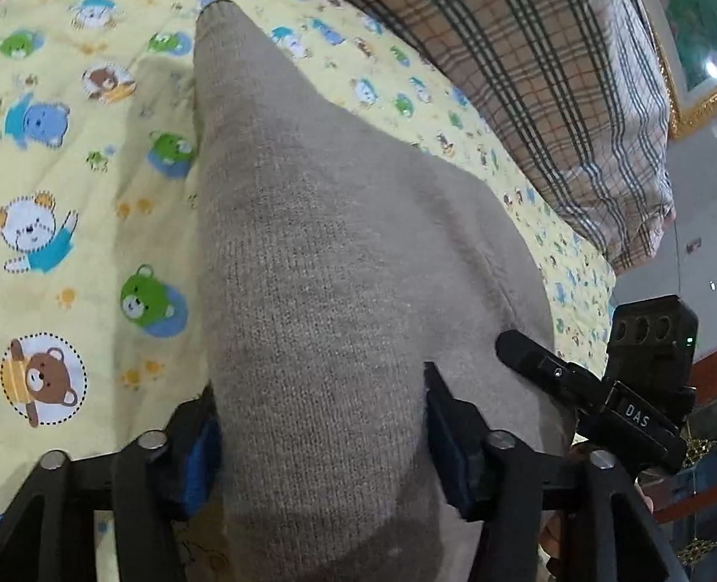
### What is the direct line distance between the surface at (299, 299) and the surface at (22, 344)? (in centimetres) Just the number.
9.3

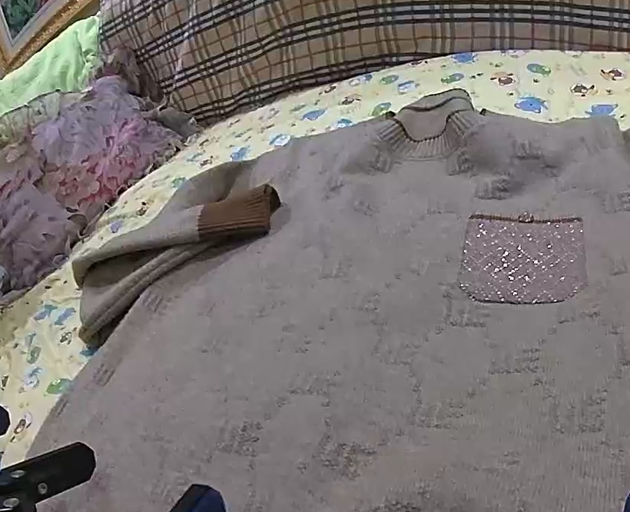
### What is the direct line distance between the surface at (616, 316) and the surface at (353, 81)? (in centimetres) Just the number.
53.0

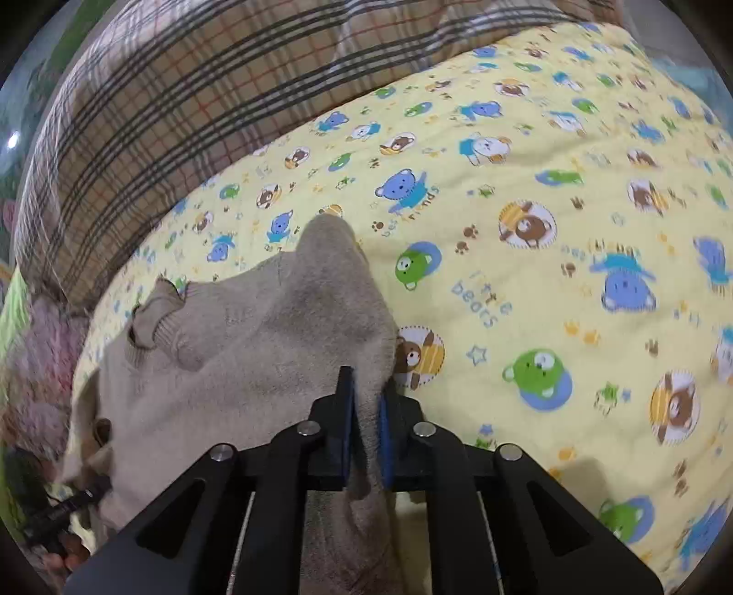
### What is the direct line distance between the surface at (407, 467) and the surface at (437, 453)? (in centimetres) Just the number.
0.9

